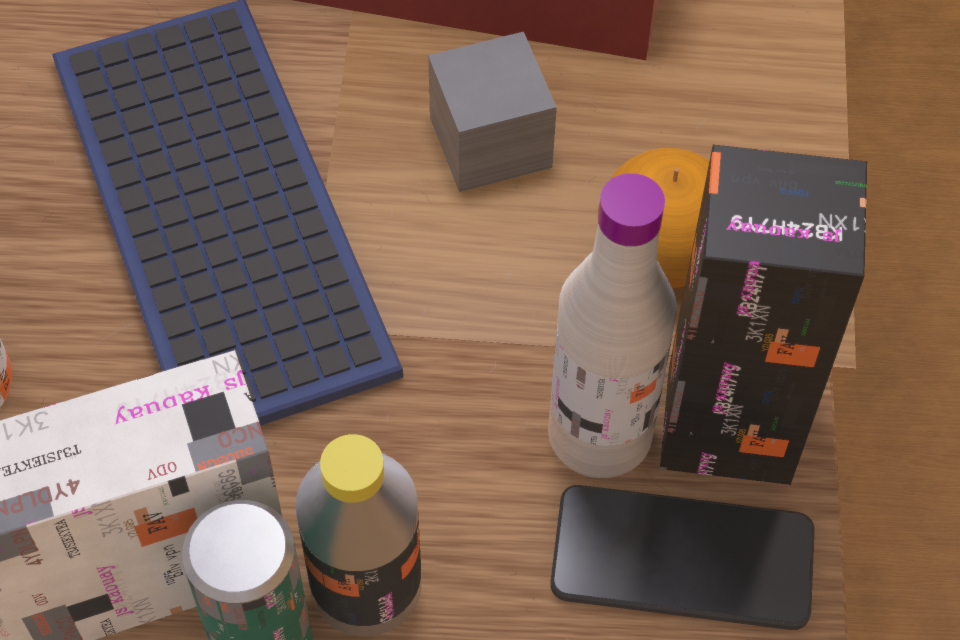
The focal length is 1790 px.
Input: The bottle seen at (360, 537): more than 400mm from the lens or not?
Output: yes
Input: Between the bottle seen at (360, 537) and the phone seen at (684, 557), what's the distance? Roughly is fine.
Output: 204mm
Input: Checking: how far is the keyboard seen at (225, 211) from the spot at pixel (171, 279)? Roughly is fine.
Output: 56mm
Input: How far is the keyboard seen at (225, 211) from where the picture was taken? Roughly is fine.
Output: 1086mm
Input: How far back from the lens is the spot at pixel (743, 397)? Roughly is fine.
Output: 935mm
